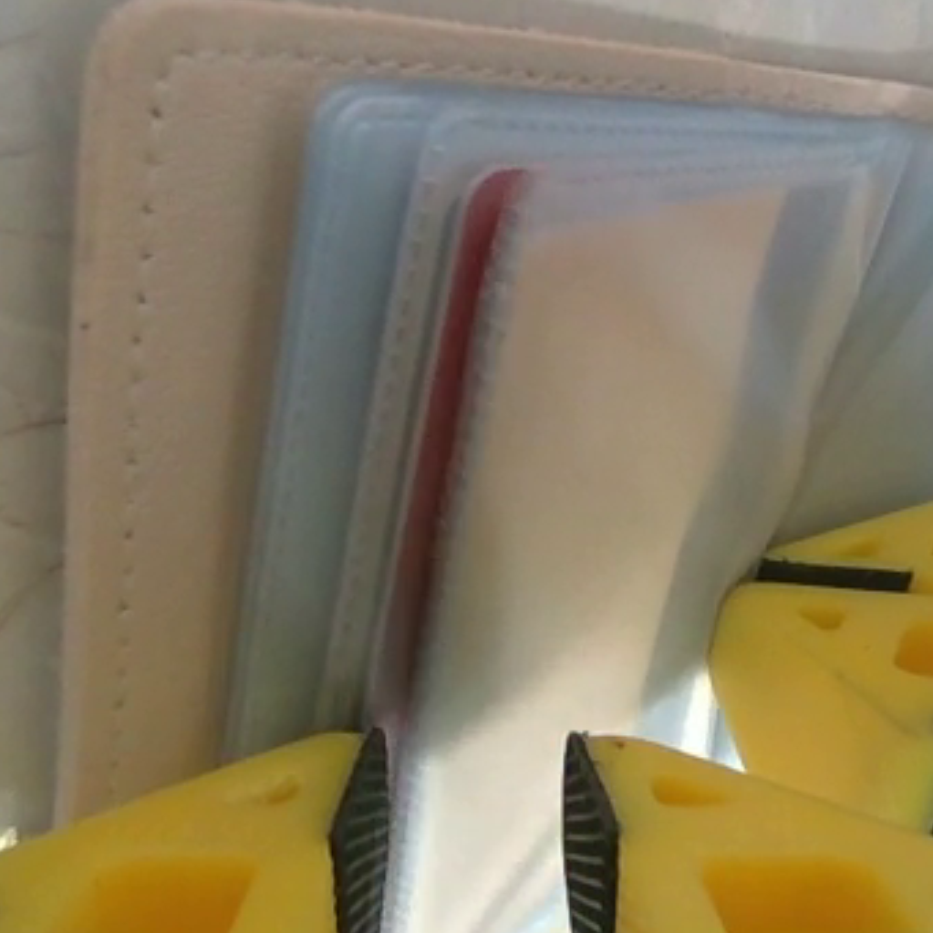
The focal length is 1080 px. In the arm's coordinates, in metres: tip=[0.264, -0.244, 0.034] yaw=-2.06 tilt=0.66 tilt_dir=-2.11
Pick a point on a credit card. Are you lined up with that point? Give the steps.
Credit card: at (466, 305)
Going straight down, the gripper lands at: (410, 723)
Gap right in the image ≈ 0.008 m
Gap up in the image ≈ 0.040 m
Image right, in the arm's axes = (cos(yaw), sin(yaw)) = (cos(-2.06), sin(-2.06)) = (-0.470, -0.883)
Image up, in the arm's axes = (-sin(yaw), cos(yaw)) = (0.883, -0.470)
Move = gap right × image right + gap up × image up = 0.008 × (-0.470, -0.883) + 0.040 × (0.883, -0.470) = (0.032, -0.026) m
Target = tip + move = (0.264, -0.244) + (0.032, -0.026) = (0.296, -0.270) m
Length of the move = √(0.032² + (-0.026)²) = 0.041 m
Lined up (within 0.02 m)? 0.041 ≥ 0.02, so no
